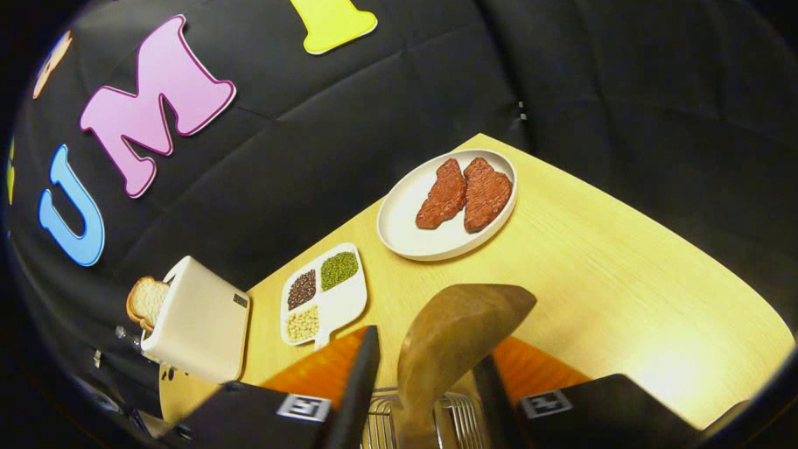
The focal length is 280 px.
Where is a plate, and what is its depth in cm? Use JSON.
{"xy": [409, 192], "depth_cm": 43.3}
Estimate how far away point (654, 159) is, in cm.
48.6
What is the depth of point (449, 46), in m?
0.56
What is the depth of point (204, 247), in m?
0.48
